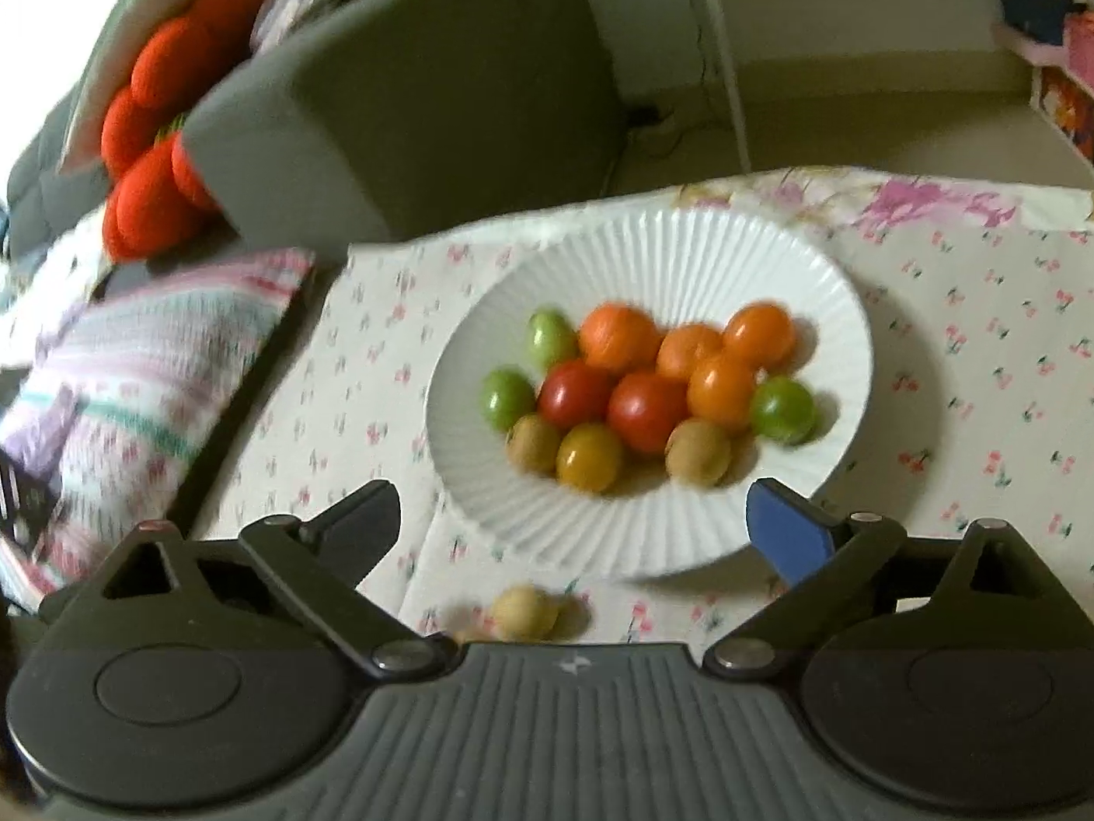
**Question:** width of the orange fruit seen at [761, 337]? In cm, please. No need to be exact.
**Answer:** Approximately 3 centimeters.

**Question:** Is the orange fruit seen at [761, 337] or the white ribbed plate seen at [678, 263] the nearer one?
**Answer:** The orange fruit.

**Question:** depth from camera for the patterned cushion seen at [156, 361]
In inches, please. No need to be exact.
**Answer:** Approximately 15 inches.

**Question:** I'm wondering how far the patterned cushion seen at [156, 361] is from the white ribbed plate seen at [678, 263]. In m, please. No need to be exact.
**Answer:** Approximately 0.41 meters.

